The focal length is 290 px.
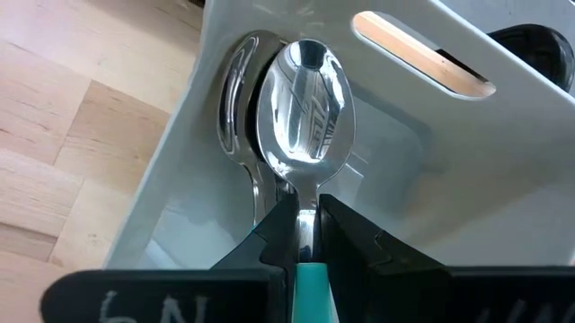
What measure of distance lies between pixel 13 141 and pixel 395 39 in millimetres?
187

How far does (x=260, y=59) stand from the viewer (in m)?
0.111

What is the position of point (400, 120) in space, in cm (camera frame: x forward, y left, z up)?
(15.8, -6.2, 2.1)

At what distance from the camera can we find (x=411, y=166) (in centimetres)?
16.4

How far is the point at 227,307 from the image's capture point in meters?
0.035

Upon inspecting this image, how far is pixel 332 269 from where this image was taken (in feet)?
0.288

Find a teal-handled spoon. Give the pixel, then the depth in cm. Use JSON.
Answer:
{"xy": [305, 107], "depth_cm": 11.1}

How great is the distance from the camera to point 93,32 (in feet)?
0.434

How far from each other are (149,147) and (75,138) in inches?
1.28

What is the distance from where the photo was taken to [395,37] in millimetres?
148

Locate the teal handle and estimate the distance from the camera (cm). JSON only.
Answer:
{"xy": [311, 287], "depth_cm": 8.5}

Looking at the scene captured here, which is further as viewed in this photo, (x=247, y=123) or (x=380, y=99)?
(x=380, y=99)

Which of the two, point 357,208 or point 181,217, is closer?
point 181,217

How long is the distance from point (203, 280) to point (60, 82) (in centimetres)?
14.3

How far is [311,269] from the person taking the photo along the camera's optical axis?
0.087m

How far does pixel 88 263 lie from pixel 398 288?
14.9 cm

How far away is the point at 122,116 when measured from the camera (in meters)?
0.138

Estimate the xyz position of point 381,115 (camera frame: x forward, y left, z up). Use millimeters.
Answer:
(156, -52, 24)
